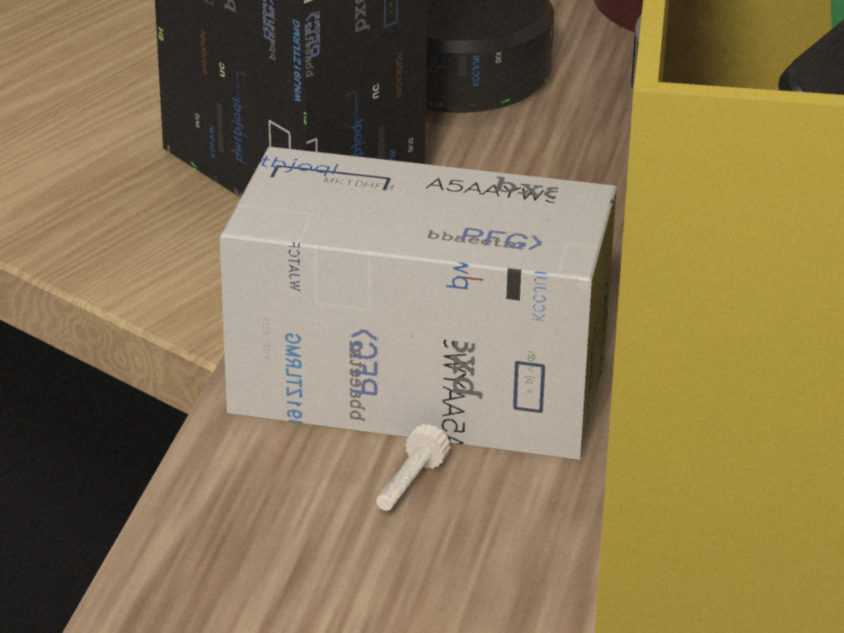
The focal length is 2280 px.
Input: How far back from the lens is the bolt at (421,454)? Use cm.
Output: 77.0
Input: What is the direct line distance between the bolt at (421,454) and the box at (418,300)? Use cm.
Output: 5.3
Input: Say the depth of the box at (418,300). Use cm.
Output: 76.1
